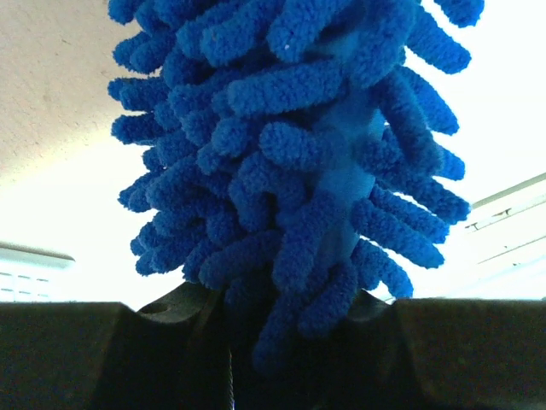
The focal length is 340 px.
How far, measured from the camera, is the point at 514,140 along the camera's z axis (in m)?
0.20

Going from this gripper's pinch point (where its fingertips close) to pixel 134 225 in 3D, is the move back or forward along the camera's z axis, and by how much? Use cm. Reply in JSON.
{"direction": "forward", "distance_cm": 5.9}

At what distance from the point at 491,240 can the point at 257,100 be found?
227 millimetres

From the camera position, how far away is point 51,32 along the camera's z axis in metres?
0.16

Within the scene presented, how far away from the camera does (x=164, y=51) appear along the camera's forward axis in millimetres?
90

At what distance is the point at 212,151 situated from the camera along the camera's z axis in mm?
77

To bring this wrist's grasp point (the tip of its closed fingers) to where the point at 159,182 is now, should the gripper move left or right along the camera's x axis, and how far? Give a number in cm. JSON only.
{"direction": "left", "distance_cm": 2.7}

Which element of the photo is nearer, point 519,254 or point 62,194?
point 62,194

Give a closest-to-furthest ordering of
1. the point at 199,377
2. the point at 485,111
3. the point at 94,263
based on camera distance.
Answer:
1. the point at 199,377
2. the point at 485,111
3. the point at 94,263

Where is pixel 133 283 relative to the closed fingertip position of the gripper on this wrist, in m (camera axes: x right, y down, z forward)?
(-0.094, 0.036, 0.078)

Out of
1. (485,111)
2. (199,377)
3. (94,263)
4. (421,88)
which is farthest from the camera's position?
(94,263)

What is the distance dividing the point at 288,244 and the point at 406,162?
0.109 feet

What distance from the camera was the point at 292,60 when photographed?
68mm

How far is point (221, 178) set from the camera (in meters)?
0.08

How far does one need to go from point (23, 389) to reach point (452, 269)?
0.26 metres

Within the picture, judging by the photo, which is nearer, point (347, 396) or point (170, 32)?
point (347, 396)

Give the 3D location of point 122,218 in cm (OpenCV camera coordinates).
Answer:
(-9.3, 0.8, 20.6)

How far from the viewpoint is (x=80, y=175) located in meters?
0.19

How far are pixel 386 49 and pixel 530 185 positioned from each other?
201mm

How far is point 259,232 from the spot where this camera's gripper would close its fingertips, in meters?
0.07

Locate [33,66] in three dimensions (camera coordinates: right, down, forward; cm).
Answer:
(-11.9, -6.9, 16.4)

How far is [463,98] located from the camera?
0.18 m

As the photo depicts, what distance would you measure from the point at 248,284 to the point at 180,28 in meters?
0.07

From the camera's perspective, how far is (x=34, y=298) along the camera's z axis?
21.3cm

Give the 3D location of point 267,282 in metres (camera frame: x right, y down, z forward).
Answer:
(-0.001, 0.020, 0.086)

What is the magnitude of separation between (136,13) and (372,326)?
0.10 meters

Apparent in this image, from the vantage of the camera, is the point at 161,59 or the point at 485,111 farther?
the point at 485,111
